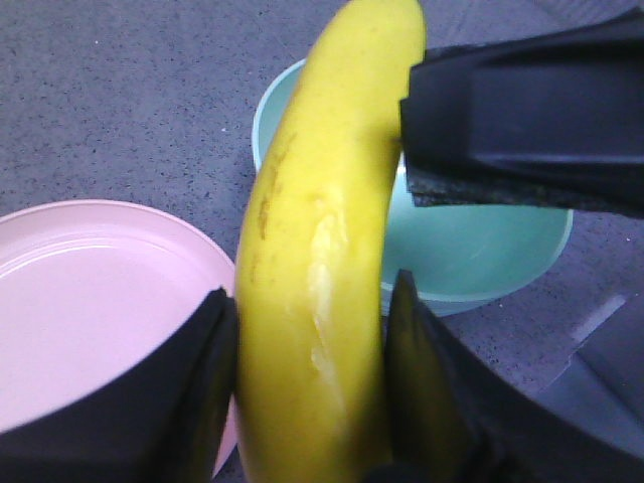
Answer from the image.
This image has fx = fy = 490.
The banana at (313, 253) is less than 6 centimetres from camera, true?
no
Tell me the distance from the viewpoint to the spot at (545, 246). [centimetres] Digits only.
28.1
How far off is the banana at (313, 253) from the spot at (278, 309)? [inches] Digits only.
0.6
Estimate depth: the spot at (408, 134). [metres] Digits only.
0.108
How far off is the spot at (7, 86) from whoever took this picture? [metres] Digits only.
0.394
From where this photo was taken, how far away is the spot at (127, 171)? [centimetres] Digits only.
36.8
